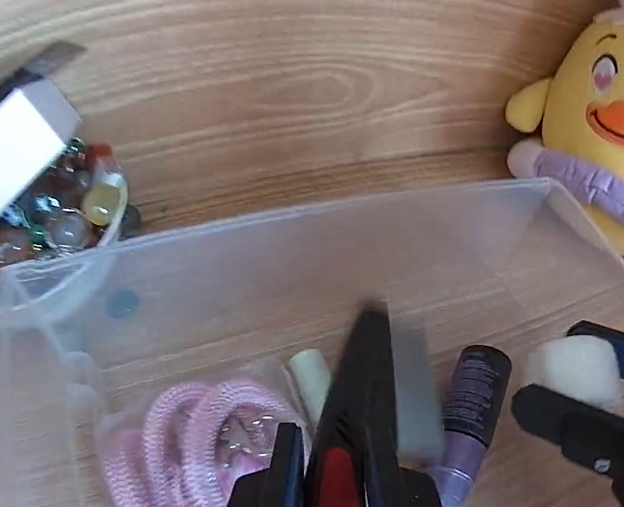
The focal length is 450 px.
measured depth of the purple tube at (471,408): 16.7 centimetres
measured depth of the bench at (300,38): 23.8 centimetres
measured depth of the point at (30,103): 14.1 centimetres
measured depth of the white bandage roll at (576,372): 12.6 centimetres
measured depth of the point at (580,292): 20.0 centimetres
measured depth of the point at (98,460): 14.4 centimetres
